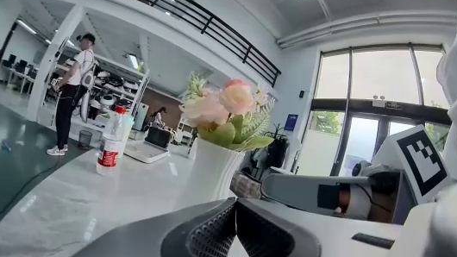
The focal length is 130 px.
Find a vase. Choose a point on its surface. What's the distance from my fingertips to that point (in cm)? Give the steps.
Where the fingertips would meet: pixel (243, 196), depth ≈ 11.0 cm
Vase: pixel (215, 163), depth ≈ 17.7 cm
Ahead = object depth − fingertip depth = 17.7 − 11.0 = 6.7 cm
Right of the fingertips ≈ -3.4 cm
Down from the fingertips ≈ -1.6 cm
Straight-line distance = √(ahead² + right² + down²) = √(6.7² + (-3.4)² + (-1.6)²) = 7.7 cm
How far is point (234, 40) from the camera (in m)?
3.025
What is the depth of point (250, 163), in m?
3.525
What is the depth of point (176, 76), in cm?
424.5
